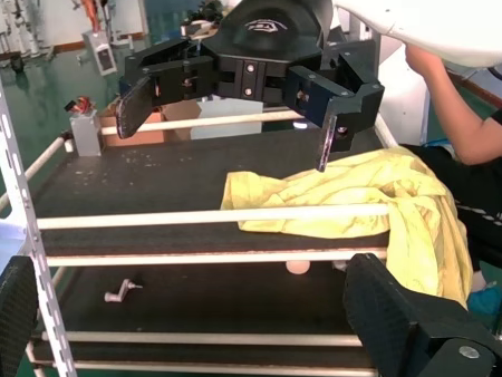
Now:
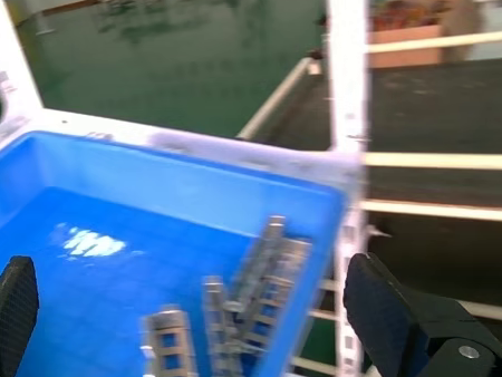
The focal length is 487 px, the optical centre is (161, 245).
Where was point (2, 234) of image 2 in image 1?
out of view
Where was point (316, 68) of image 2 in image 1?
[68, 146]
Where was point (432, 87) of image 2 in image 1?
[159, 161]
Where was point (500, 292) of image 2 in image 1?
[224, 322]
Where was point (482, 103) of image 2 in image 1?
[191, 173]
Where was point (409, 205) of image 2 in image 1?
[134, 257]
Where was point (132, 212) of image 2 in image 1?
out of view
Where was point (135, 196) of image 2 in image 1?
out of view
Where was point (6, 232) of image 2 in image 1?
out of view
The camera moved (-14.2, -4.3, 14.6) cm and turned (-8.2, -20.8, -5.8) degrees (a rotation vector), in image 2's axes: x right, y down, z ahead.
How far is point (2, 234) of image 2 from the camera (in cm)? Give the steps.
Match in image 1: out of view, so can't triangulate
Depth by eye ≈ 52.8 cm
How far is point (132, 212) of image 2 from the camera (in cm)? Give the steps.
Match in image 1: out of view, so can't triangulate
Depth by eye ≈ 53.4 cm
